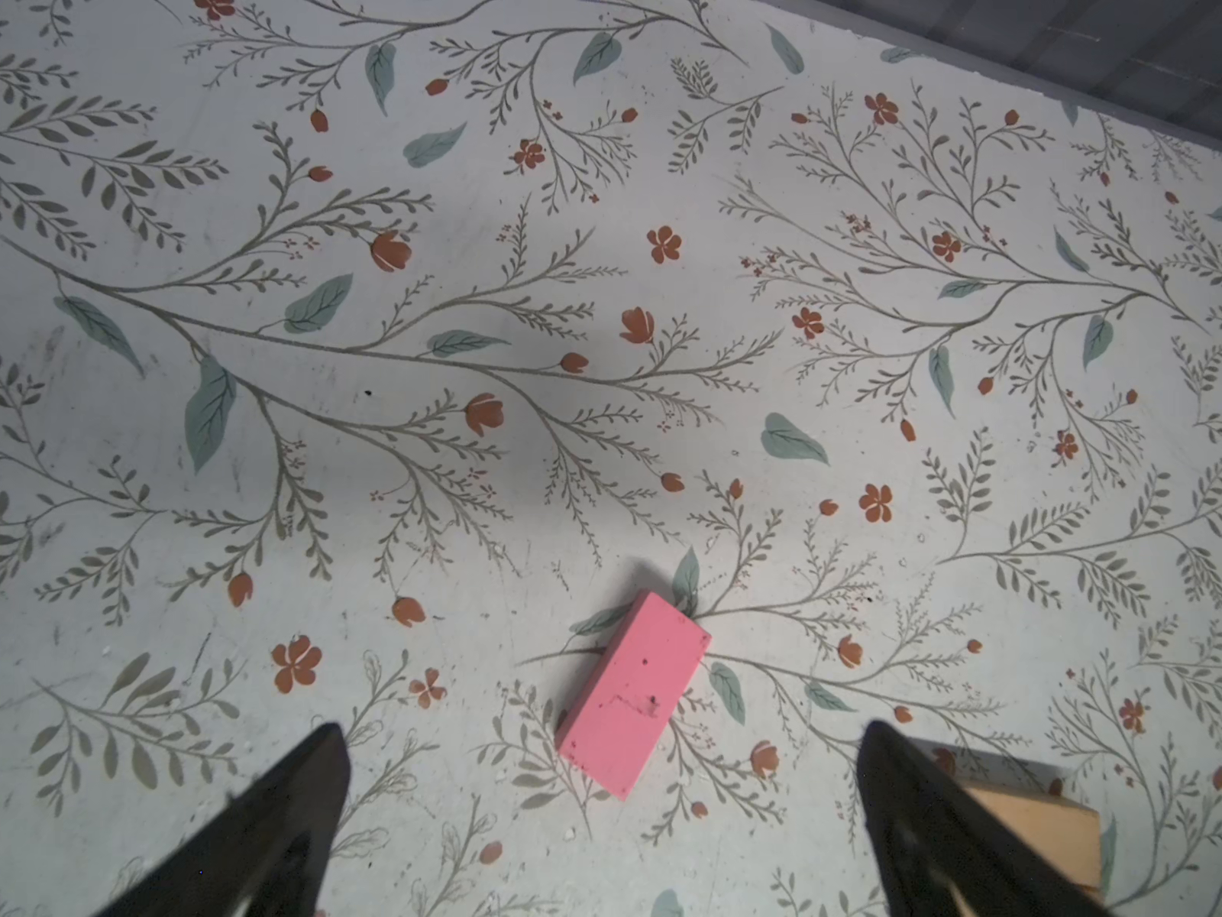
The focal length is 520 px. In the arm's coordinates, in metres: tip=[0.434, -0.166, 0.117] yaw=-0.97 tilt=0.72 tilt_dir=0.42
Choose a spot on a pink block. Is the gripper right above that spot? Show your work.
Pink block: at (613, 727)
Where the gripper would land: (553, 675)
Offset right in the picture ≈ 0.020 m
Offset up in the picture ≈ -0.015 m
Picture right, in the arm's axes = (cos(yaw), sin(yaw)) = (cos(-0.97), sin(-0.97)) = (0.565, -0.825)
Picture up, in the arm's axes = (-sin(yaw), cos(yaw)) = (0.825, 0.565)
Move = offset right × picture right + offset up × picture up = 0.020 × (0.565, -0.825) + (-0.015) × (0.825, 0.565) = (-0.001, -0.025) m
Target = tip + move = (0.434, -0.166) + (-0.001, -0.025) = (0.433, -0.191) m
Distance to move = √((-0.001)² + (-0.025)²) = 0.025 m
Lined up (within 0.02 m)? 0.025 ≥ 0.02, so no
